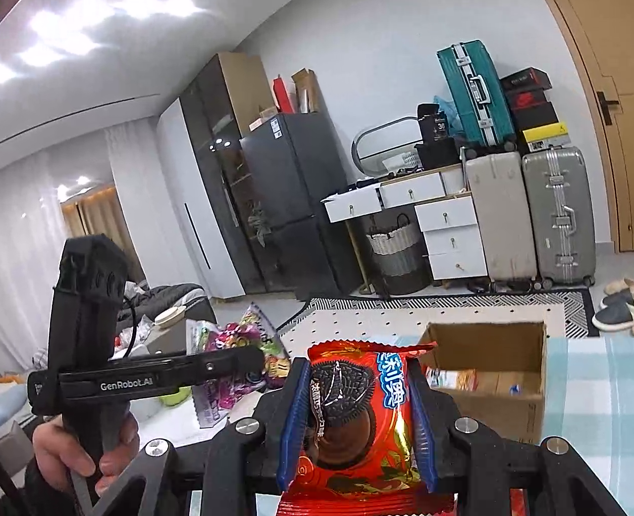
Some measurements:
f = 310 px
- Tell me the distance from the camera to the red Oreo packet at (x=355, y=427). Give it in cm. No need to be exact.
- 8 centimetres.
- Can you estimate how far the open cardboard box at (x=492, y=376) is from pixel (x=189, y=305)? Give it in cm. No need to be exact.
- 201 centimetres.
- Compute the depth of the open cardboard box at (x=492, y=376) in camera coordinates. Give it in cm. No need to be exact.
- 47 centimetres.
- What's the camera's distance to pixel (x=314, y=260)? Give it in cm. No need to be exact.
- 267 centimetres.
